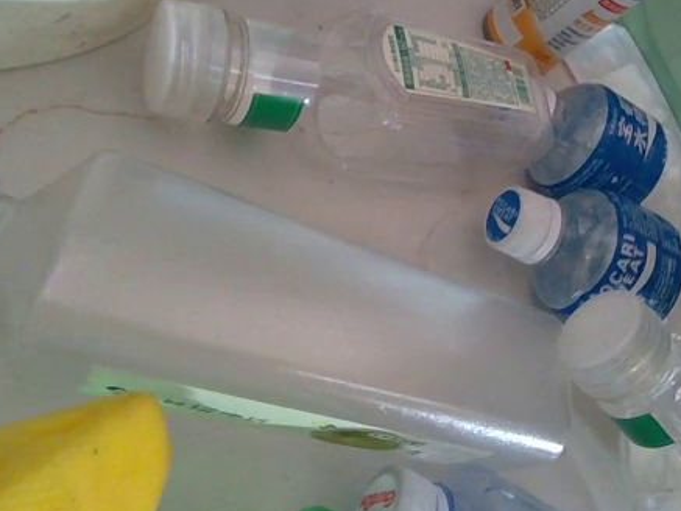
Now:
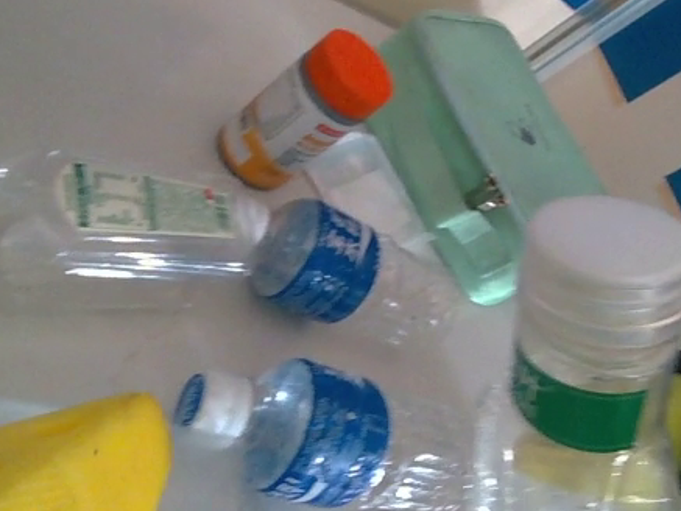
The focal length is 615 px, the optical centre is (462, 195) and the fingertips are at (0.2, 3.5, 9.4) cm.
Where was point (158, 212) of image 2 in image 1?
[468, 80]
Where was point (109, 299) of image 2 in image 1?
[416, 173]
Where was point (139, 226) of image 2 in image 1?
[454, 92]
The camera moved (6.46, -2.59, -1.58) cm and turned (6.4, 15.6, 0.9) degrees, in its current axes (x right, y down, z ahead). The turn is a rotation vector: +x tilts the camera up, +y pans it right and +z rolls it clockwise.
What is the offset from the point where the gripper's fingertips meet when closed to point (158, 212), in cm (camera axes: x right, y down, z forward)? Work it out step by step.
Match in image 1: (468, 80)
Lens distortion: small
With the camera's turn undone = (468, 80) rotated by (-6.4, -15.6, -0.9) degrees = (296, 149)
Shift in x = 296 - 158 = 138 px
Pixels from centre = 296 - 462 = -166 px
Depth = (focal length * move right - pixels from centre * move ahead) / shift = (615 * 6.46 - (-166) * (-1.58)) / 138 = (3972.9 - 262.28) / 138 = 3710.62 / 138 = 26.9 cm
Right of the camera = (x - centre x) * depth / focal length = (158 - 462) * 26.9 / 615 = -13.3 cm
Down from the camera = (y - centre y) * depth / focal length = (212 - 195) * 26.9 / 615 = 0.7 cm
From the fingertips = (right, down, depth) - fingertips = (-13.3, 0.7, 26.9) - (0.2, 3.5, 9.4) = (-13.5, -2.8, 17.5) cm
Would closing now pinch that exact spot? no
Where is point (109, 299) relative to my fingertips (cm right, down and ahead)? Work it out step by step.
Match in image 1: (416, 173)
Lens distortion: small
With the camera's turn undone = (416, 173) rotated by (-6.4, -15.6, -0.9) degrees = (239, 245)
Shift in x = 239 - 109 = 130 px
Pixels from centre = 239 - 462 = -223 px
Depth = (focal length * move right - pixels from centre * move ahead) / shift = (615 * 6.46 - (-223) * (-1.58)) / 130 = (3972.9 - 352.34) / 130 = 3620.56 / 130 = 27.9 cm
Right of the camera ~ -16.2 cm
Down from the camera ~ 4.8 cm
From the fingertips = (right, down, depth) - fingertips = (-16.2, 4.8, 27.9) - (0.2, 3.5, 9.4) = (-16.4, 1.3, 18.5) cm
Would closing now pinch that exact spot? no
